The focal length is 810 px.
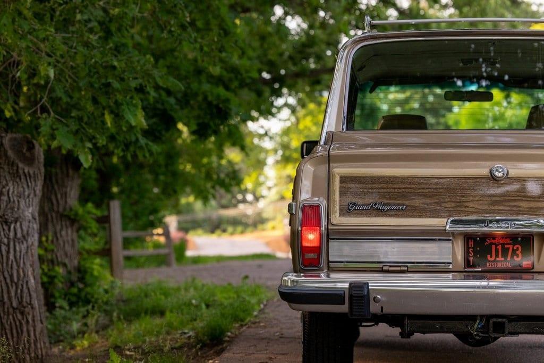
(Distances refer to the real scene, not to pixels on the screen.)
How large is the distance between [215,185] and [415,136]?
1224cm

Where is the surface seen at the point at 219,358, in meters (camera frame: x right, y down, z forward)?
(-0.41, 1.38, 6.32)

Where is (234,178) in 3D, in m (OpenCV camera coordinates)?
(-0.76, -0.05, 16.59)

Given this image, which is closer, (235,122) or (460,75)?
(460,75)

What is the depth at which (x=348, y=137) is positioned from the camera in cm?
499

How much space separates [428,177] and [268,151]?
28.2 m

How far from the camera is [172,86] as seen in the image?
26.8 ft

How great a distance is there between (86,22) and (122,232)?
489 inches

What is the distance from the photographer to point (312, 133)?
3019cm

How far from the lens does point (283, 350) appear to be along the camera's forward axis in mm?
6660

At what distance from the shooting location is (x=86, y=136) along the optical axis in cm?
709

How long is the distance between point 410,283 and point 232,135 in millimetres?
8211

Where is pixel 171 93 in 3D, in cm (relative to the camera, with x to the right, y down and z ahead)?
(-124, -109, 1005)

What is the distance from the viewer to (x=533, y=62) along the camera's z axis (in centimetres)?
569

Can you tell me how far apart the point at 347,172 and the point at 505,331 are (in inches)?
47.3

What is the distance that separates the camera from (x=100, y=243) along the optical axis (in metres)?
15.6

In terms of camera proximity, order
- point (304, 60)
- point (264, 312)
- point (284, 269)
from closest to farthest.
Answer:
point (264, 312)
point (304, 60)
point (284, 269)

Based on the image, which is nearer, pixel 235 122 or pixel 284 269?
pixel 235 122

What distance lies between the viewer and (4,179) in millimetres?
6891

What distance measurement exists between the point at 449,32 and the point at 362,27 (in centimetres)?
609

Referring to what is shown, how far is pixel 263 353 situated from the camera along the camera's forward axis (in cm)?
652

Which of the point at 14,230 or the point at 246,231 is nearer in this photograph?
the point at 14,230

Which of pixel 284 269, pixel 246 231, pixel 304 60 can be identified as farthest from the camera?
pixel 246 231
